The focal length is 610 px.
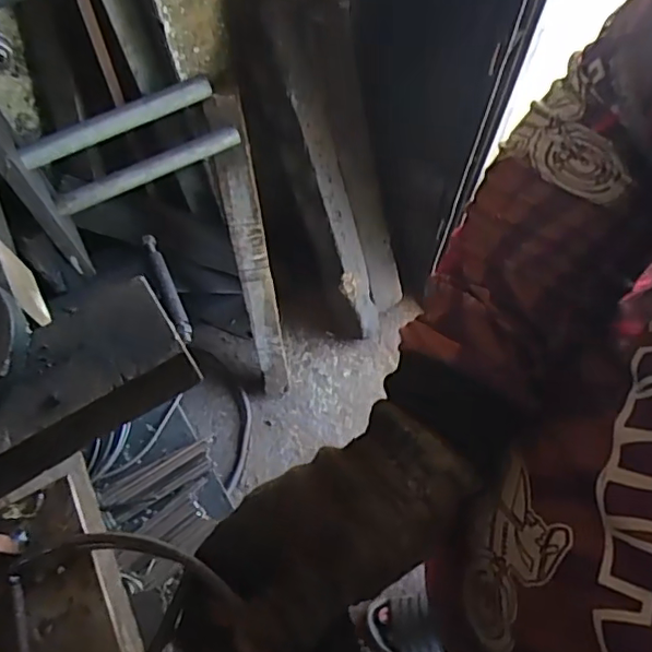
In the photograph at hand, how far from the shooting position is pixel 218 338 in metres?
1.343

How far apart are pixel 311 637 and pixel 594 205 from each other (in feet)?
0.741

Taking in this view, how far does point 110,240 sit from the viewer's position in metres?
1.126

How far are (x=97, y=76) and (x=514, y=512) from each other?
87.4 cm

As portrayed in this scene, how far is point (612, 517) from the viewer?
230mm

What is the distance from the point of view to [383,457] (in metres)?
0.280

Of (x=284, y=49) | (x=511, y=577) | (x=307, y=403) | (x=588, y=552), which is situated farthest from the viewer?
(x=307, y=403)

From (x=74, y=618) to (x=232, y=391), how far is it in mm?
1045

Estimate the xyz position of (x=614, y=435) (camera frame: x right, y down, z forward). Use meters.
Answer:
(0.117, 0.044, 0.249)

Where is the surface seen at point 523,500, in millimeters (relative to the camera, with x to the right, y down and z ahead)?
(88, 78, 272)

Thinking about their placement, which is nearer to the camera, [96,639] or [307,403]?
[96,639]

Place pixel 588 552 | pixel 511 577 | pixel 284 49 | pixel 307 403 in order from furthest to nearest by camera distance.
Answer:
1. pixel 307 403
2. pixel 284 49
3. pixel 511 577
4. pixel 588 552

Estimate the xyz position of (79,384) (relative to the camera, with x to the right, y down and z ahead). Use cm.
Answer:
(-11.6, 2.8, 28.5)

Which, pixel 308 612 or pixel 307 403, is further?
pixel 307 403

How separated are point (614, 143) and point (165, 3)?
70.5 cm

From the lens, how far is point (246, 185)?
101.6 cm

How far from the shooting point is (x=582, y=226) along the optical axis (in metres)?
0.289

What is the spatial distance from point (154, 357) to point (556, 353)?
0.189 m

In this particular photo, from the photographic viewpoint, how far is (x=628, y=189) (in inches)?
11.37

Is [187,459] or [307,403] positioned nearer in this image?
[187,459]

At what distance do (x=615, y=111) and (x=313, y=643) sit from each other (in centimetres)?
26.2

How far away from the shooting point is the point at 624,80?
26.9 cm

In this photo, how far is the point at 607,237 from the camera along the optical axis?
29.2cm
